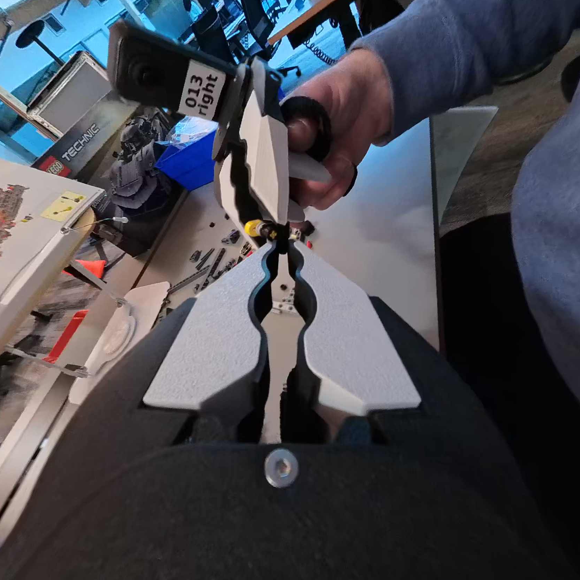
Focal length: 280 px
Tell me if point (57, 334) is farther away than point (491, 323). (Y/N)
Y
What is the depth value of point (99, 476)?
2.1 inches
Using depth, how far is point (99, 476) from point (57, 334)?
150.0 inches
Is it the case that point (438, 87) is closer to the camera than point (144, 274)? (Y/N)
Y
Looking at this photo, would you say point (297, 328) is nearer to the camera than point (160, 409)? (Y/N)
N
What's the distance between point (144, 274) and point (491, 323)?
24.3 inches
